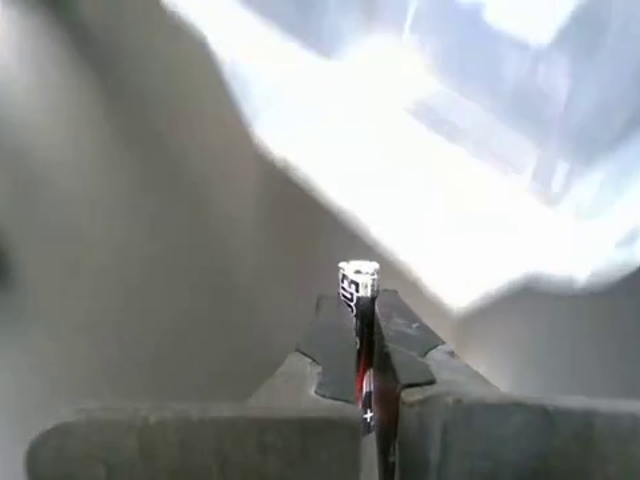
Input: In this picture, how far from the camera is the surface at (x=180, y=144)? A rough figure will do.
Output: Around 35 cm.
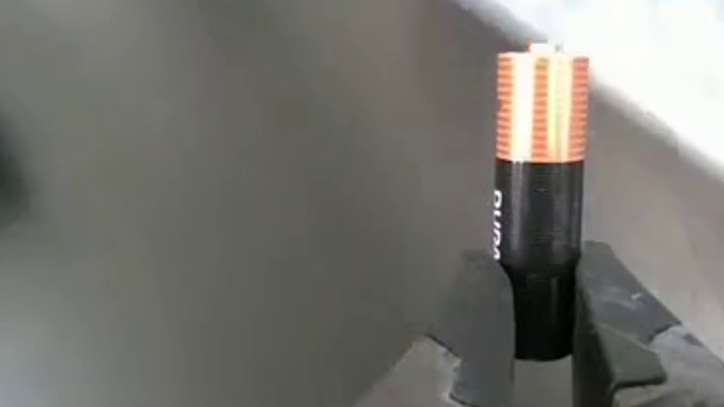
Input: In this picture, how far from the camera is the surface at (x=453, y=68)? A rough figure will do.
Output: Around 29 cm.
